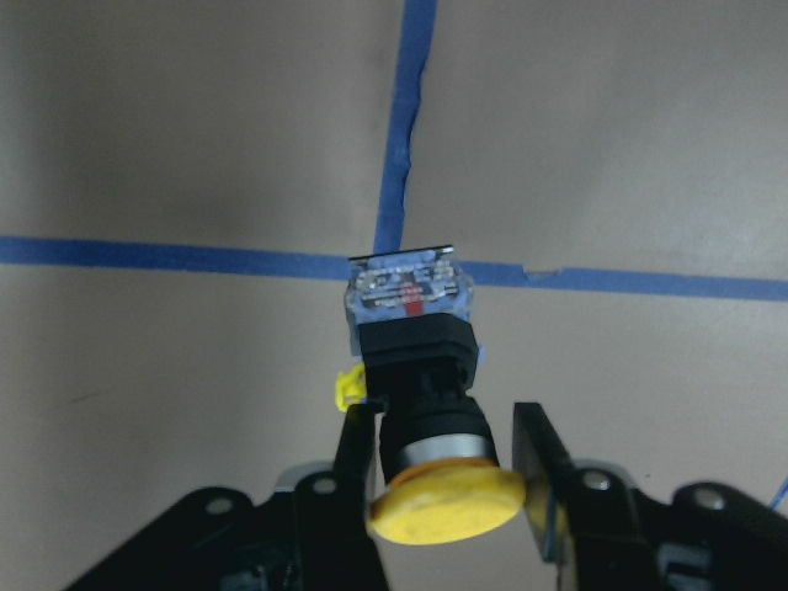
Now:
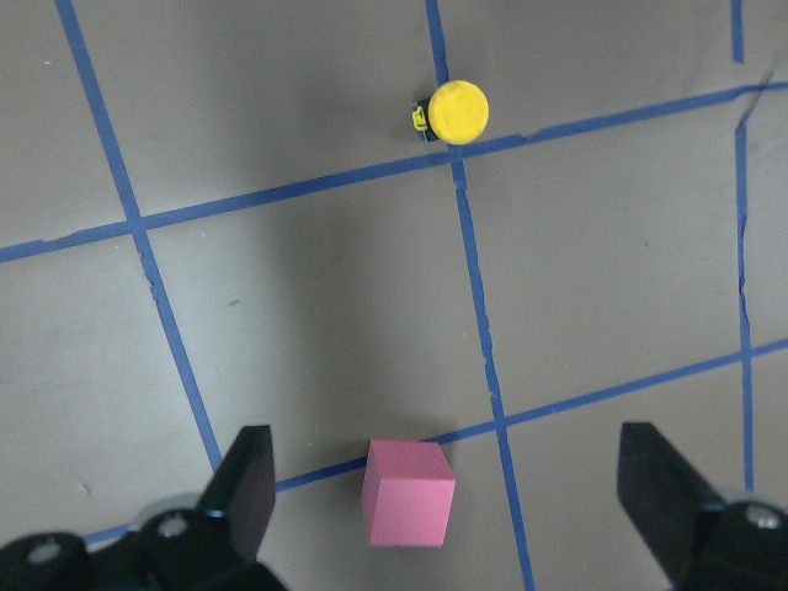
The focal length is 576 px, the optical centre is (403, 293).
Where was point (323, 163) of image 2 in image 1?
[89, 210]
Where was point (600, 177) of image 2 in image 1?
[626, 369]
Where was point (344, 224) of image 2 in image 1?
[118, 333]
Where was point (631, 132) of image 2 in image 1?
[711, 314]
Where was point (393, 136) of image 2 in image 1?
[262, 200]
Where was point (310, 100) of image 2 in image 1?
[78, 68]
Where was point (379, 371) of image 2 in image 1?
hidden
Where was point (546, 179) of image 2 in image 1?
[535, 349]
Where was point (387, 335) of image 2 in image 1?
hidden
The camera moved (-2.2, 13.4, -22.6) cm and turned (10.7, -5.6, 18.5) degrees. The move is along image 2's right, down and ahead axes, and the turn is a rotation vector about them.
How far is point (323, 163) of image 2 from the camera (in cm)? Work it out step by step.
Match in image 1: (89, 210)
Lens distortion: small
Corrected for the turn = (89, 210) rotated by (-10.7, 5.6, -18.5) degrees = (163, 408)
Shift in y = 408 - 163 = 245 px
Pixels from centre = 408 - 293 = 115 px
Depth = (focal length * move down - pixels from centre * move ahead) / shift = (576 * 13.4 - 115 * (-22.6)) / 245 = (7718.4 - (-2599)) / 245 = 10317.4 / 245 = 42.1 cm
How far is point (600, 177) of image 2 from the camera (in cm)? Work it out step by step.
Match in image 1: (626, 369)
Lens distortion: small
Corrected for the turn = (626, 369) rotated by (-10.7, 5.6, -18.5) degrees = (733, 395)
Shift in y = 395 - 177 = 218 px
Pixels from centre = 395 - 293 = 102 px
Depth = (focal length * move down - pixels from centre * move ahead) / shift = (576 * 13.4 - 102 * (-22.6)) / 218 = (7718.4 - (-2305.2)) / 218 = 10023.6 / 218 = 46.0 cm
